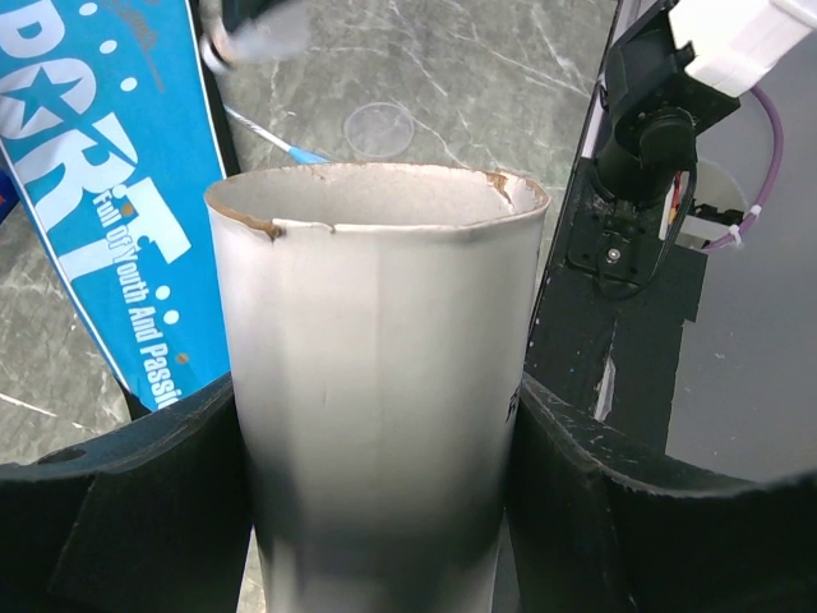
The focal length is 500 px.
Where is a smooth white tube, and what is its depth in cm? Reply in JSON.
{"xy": [375, 281], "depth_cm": 7.7}
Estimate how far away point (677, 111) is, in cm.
32.5
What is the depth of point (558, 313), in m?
0.408
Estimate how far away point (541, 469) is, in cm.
9.6
